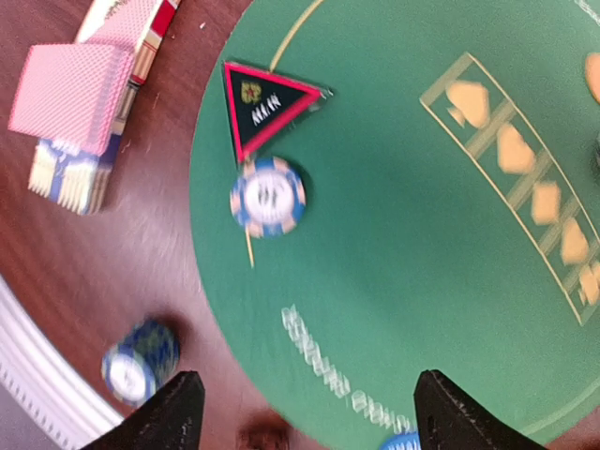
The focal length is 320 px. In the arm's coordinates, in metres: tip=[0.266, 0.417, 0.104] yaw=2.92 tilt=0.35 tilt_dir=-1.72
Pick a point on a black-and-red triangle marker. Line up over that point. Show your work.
Black-and-red triangle marker: at (265, 100)
Spot straight below the gripper: (313, 302)
Gap right in the picture ~ -0.025 m
Gap up in the picture ~ 0.118 m
Picture right, in the arm's axes = (cos(yaw), sin(yaw)) = (cos(2.92), sin(2.92)) = (-0.976, 0.220)
Picture up, in the arm's axes = (-sin(yaw), cos(yaw)) = (-0.220, -0.976)
Move = gap right * picture right + gap up * picture up = -0.025 * (-0.976, 0.220) + 0.118 * (-0.220, -0.976) = (-0.002, -0.121) m
Goal = tip + move = (0.266, 0.417) + (-0.002, -0.121) = (0.264, 0.296) m
Length of the move = sqrt((-0.002)**2 + (-0.121)**2) = 0.121 m
Lined up before the move (within 0.02 m)? 0.121 >= 0.02, so no
